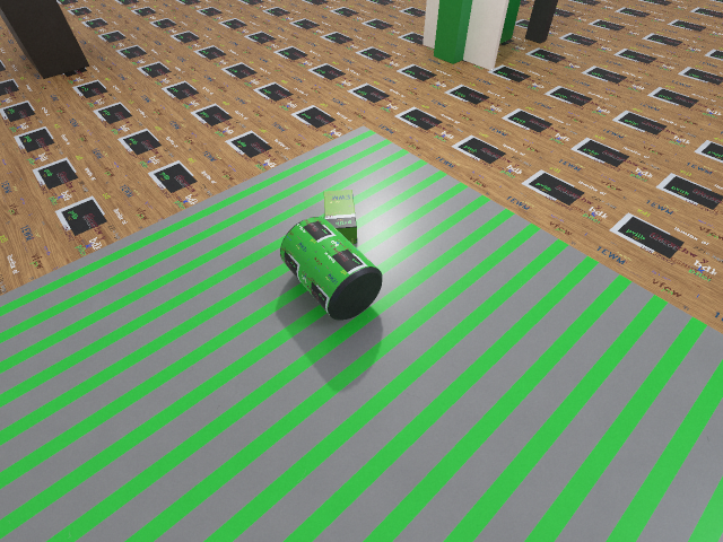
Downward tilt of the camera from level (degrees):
49
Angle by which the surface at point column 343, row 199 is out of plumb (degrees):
90
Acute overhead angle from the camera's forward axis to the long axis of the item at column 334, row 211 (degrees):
4
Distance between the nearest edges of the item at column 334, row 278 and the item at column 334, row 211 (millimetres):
7
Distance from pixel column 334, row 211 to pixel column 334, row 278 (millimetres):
153
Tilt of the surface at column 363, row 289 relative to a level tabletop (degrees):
90
